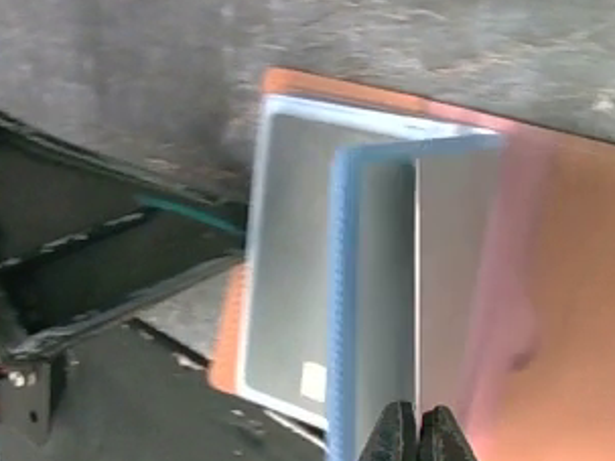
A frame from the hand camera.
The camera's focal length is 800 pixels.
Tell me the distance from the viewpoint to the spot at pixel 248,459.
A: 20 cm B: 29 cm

B: 29 cm

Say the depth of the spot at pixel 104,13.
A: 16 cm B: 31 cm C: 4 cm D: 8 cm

B: 31 cm

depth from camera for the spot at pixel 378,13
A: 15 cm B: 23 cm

B: 23 cm

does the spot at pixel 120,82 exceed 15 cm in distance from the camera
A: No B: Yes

B: Yes

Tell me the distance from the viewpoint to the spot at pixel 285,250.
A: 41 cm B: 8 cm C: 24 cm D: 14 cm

C: 24 cm

